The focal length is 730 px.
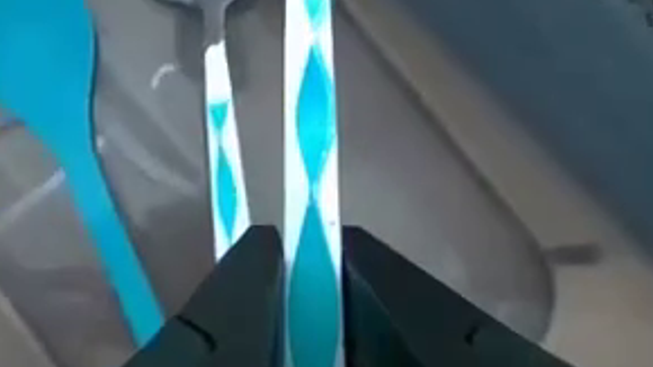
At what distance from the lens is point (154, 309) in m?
0.181

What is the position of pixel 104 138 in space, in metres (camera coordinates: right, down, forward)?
(-0.059, -0.012, 0.186)

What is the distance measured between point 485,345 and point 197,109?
13.0 cm

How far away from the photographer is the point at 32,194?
0.183 meters

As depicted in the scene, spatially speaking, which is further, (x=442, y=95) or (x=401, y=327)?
(x=442, y=95)

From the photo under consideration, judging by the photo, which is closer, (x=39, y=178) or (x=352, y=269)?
(x=352, y=269)

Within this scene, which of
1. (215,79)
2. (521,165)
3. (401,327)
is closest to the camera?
(401,327)

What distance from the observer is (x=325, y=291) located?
9.5 centimetres

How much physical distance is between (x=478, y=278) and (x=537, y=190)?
0.093 feet

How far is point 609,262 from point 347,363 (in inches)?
5.03

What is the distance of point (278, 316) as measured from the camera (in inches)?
3.06

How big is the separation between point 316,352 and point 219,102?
0.101m

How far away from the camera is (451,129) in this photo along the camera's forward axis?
0.203 meters

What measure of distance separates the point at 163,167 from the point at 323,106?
9.5cm

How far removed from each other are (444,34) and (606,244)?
6.8 cm

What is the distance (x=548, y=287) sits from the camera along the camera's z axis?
203mm

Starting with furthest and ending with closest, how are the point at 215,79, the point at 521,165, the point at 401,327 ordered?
the point at 521,165
the point at 215,79
the point at 401,327

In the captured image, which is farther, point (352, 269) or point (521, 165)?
point (521, 165)

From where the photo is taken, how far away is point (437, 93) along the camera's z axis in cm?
20.3

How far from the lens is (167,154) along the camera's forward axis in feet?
0.608

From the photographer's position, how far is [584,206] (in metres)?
0.200

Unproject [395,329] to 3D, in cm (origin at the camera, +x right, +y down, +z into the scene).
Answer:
(0.6, 1.4, 7.5)

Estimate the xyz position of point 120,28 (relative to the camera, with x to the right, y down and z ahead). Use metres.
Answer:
(-0.055, -0.041, 0.187)
